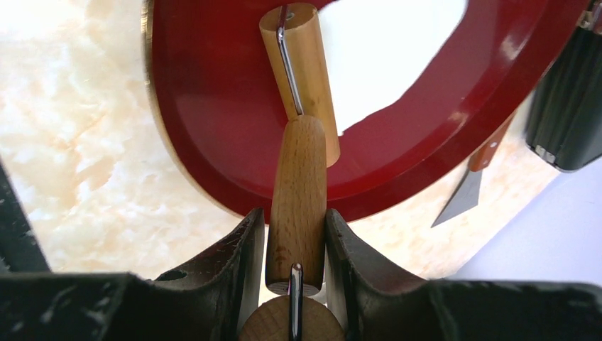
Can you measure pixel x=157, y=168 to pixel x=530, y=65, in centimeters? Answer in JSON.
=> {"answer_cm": 30.9}
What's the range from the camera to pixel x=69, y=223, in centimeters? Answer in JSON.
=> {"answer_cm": 20.8}
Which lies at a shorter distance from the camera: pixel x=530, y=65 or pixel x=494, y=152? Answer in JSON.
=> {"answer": "pixel x=530, y=65"}
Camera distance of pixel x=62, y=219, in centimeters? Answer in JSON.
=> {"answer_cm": 20.4}
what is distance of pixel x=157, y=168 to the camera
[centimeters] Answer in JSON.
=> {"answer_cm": 20.6}
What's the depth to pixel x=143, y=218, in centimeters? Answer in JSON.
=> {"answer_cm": 23.1}
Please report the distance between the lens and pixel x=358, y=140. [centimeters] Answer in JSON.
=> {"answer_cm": 26.2}
